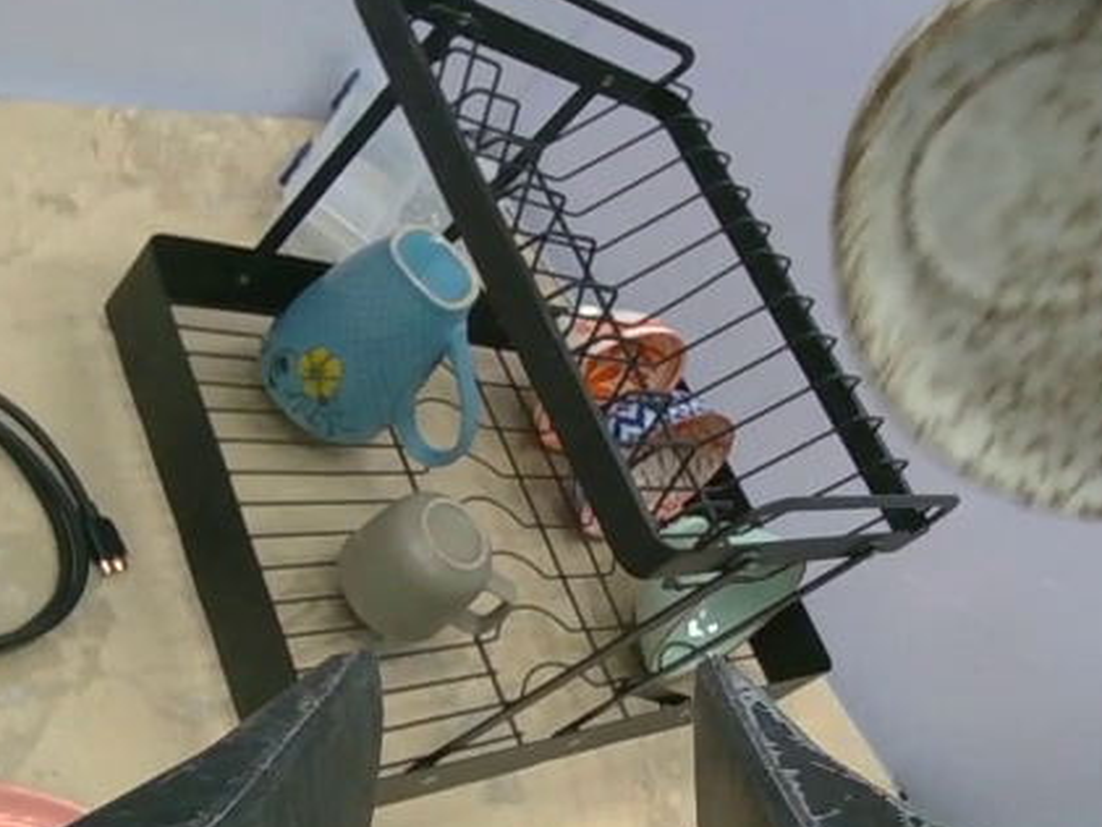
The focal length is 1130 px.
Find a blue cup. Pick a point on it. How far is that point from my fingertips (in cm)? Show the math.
Where the fingertips would meet: at (534, 679), depth ~ 14.8 cm
Blue cup: at (357, 344), depth ~ 56.4 cm
Forward = object depth - fingertip depth = 56.4 - 14.8 = 41.6 cm
Right of the fingertips ~ -10.9 cm
Down from the fingertips ~ -9.8 cm
Total distance = sqrt(forward**2 + right**2 + down**2) = sqrt(41.6**2 + (-10.9)**2 + (-9.8)**2) = 44.1 cm
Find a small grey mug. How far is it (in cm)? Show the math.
Location: (417, 571)
Opposite edges: (362, 622), (485, 534)
Apparent size = sqrt((485 - 362)**2 + (622 - 534)**2) = 151 px
Actual size ~ 7.4 cm
Distance = focal length * actual size / apparent size = 1130 * 7.4 / 151 = 55.4 cm
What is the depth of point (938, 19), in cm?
20.1
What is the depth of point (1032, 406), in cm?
27.4
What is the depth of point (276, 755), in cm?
10.4
